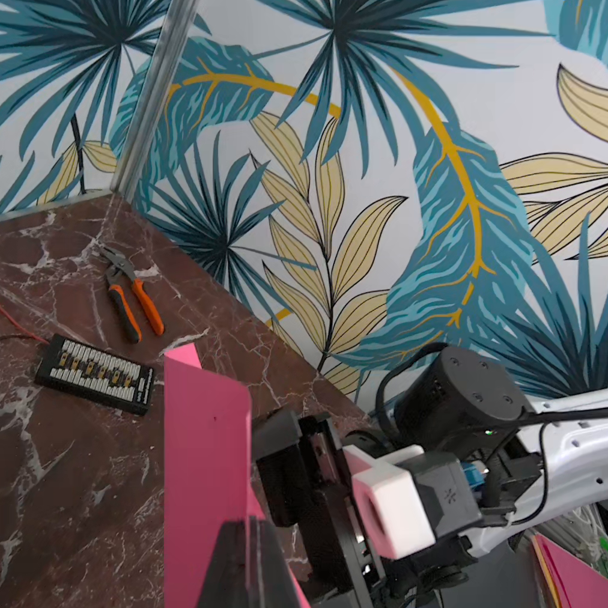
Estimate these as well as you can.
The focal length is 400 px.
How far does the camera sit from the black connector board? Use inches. 20.6
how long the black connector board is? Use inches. 5.6
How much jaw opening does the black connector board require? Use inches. 2.6
